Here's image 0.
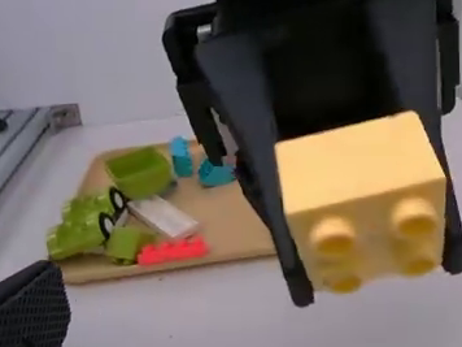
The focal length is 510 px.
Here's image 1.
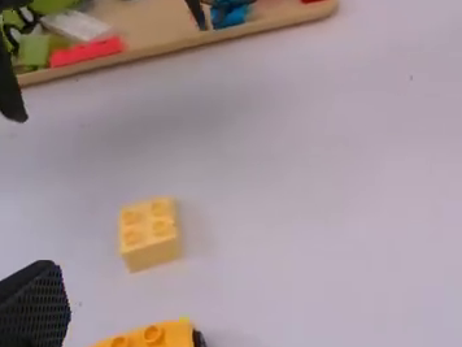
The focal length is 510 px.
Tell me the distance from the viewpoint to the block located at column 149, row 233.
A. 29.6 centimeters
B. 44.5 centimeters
A

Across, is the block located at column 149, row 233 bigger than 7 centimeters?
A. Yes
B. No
B

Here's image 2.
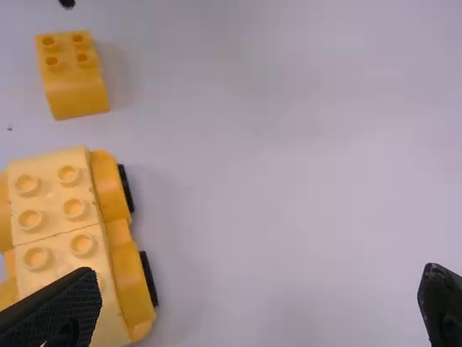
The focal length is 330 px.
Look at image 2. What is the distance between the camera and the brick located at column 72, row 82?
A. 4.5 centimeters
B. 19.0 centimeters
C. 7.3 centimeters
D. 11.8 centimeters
B

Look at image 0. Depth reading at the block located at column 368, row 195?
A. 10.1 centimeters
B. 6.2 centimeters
A

